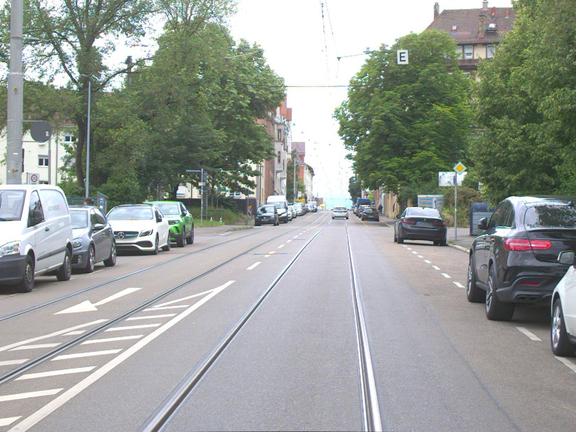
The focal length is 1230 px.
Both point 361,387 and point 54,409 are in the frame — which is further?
point 361,387

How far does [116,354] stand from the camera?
12.0m

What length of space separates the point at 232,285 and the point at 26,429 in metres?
13.4

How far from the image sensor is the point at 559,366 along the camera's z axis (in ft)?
40.2

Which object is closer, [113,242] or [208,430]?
[208,430]

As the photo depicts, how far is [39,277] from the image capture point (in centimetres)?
2081

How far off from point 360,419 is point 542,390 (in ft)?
8.19

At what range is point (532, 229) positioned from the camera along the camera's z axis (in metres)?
15.8

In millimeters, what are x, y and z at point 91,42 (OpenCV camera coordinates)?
(-11921, -10489, 74974)

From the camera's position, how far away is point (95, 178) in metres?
73.8

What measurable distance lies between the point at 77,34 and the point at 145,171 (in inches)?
434

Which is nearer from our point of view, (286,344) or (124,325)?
(286,344)

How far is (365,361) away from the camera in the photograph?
11.7 metres

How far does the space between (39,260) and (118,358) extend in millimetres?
9451

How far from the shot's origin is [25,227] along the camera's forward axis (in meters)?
20.7

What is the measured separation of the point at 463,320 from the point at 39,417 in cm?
859

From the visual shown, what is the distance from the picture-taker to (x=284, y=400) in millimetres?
9354

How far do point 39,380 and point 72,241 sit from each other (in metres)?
13.1

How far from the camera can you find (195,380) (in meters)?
10.2

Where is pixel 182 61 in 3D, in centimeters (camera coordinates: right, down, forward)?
(-575, -838, 6730)

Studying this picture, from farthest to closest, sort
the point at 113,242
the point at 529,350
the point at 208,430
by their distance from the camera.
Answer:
the point at 113,242, the point at 529,350, the point at 208,430

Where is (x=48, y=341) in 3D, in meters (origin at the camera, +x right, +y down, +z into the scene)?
(-2.55, 1.33, 13.11)

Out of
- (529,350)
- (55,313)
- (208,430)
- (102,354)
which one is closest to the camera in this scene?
(208,430)
